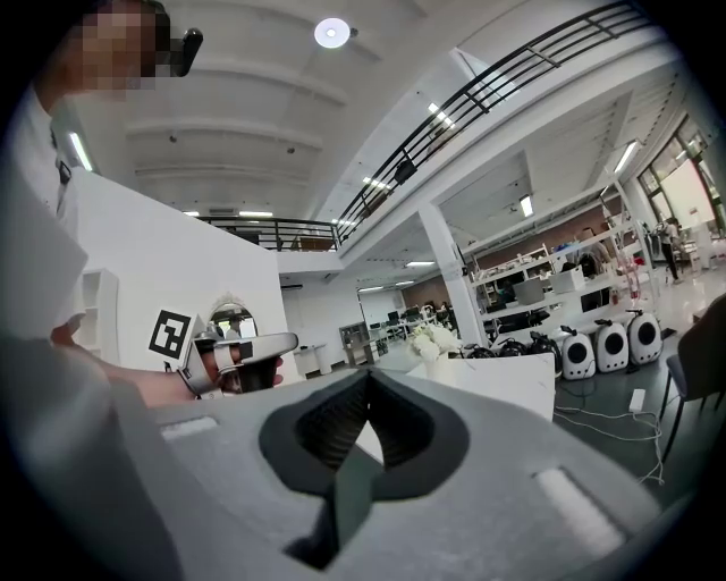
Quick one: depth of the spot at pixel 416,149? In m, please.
Roughly 2.492m from the viewpoint.
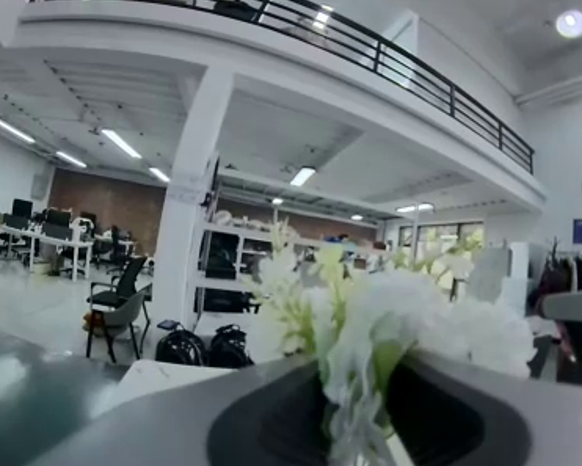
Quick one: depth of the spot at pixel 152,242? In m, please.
Roughly 6.106m from the viewpoint.
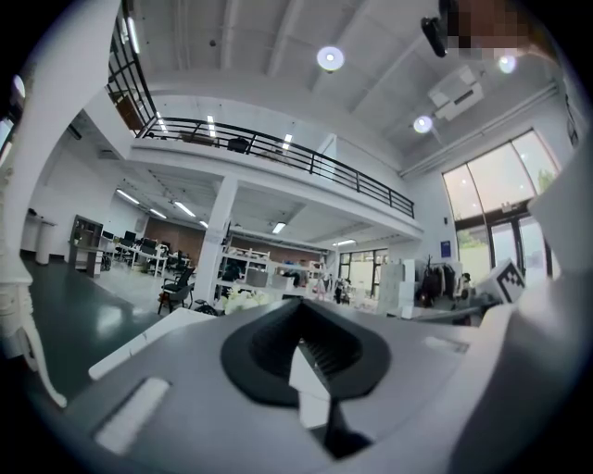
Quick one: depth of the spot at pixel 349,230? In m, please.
Roughly 4.672m from the viewpoint.
